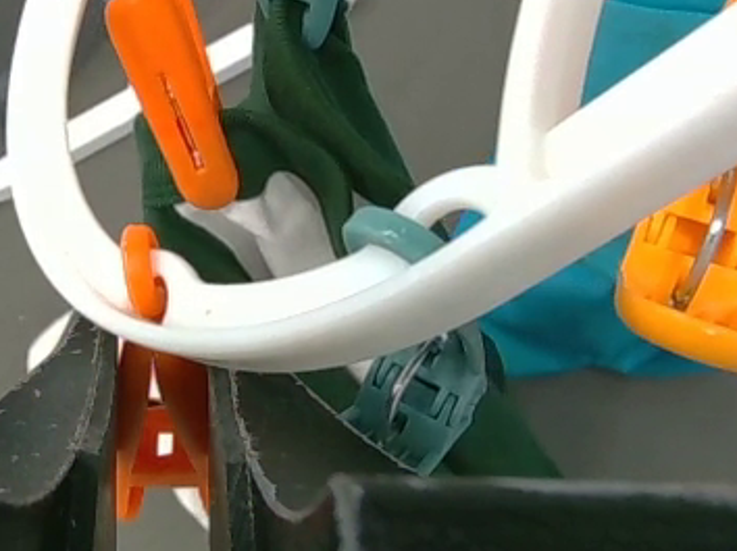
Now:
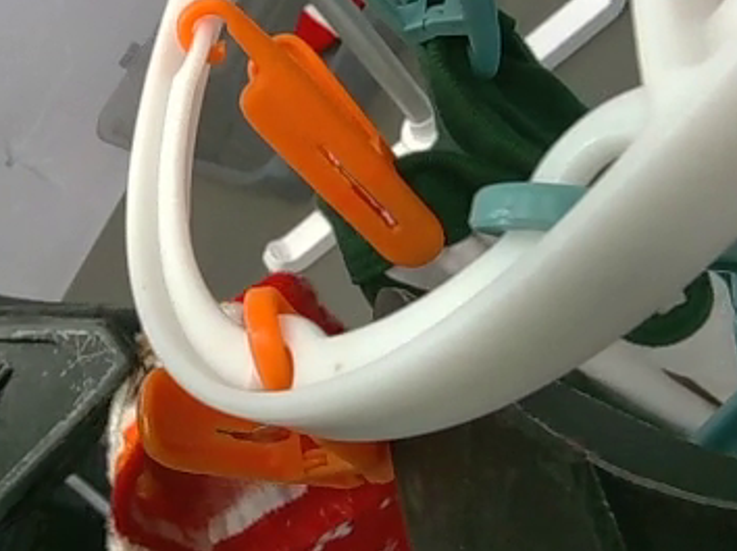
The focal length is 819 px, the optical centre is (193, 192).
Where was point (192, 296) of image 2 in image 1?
moved
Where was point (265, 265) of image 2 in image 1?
out of view
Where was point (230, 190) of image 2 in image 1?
out of view
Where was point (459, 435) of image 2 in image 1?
on the gripper
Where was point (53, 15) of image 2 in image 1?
out of view
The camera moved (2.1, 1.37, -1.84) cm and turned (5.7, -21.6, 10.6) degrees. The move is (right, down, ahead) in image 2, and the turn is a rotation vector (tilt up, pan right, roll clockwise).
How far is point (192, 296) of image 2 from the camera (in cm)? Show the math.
In image 1: it moved, so can't triangulate
Depth by eye ~ 12.1 cm
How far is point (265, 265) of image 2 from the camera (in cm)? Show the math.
In image 1: out of view, so can't triangulate
Depth by eye ~ 76.4 cm
